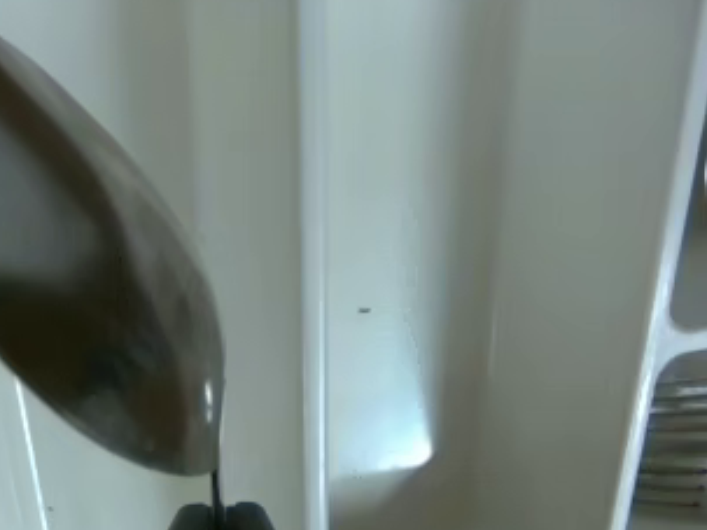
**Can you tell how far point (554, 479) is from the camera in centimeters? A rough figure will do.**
Around 21 cm.

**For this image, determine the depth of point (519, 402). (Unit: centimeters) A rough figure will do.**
Around 22 cm.

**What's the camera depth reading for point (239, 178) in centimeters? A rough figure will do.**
Around 17 cm.

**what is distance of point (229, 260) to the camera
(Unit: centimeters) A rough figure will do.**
Around 18 cm.

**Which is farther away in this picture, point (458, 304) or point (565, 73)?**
Point (458, 304).

